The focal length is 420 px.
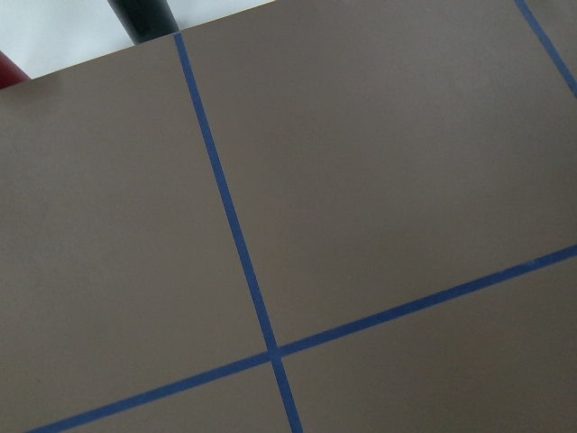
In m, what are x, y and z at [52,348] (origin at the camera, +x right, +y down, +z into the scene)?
(-0.234, 0.129, 0.415)

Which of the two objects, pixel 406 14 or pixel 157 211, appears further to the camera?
pixel 406 14

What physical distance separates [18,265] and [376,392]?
386 millimetres

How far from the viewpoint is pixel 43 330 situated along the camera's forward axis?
420 mm

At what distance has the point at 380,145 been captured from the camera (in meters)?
0.45

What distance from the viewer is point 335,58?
48.7 centimetres

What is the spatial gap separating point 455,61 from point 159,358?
1.478ft

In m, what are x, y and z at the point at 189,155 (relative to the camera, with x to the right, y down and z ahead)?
(-0.110, -0.070, 0.464)

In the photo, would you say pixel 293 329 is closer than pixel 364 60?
Yes

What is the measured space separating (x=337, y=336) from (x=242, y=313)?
9.4 centimetres

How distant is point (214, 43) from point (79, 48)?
8.89 inches

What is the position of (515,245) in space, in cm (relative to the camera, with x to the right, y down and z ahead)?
(22.3, 2.6, 41.3)

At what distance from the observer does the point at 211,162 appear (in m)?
0.46

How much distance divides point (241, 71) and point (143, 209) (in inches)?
7.66

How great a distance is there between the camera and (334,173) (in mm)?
447

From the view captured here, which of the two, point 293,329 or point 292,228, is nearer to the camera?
point 293,329

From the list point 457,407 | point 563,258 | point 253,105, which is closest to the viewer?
point 457,407

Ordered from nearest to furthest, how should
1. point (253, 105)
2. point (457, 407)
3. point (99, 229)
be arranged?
point (457, 407) < point (99, 229) < point (253, 105)

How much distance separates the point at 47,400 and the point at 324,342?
27.2 cm

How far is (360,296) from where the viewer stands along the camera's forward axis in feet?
1.34

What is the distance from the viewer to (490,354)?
0.39 meters

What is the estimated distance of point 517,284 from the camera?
0.40 meters

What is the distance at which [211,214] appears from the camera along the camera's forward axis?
0.44m
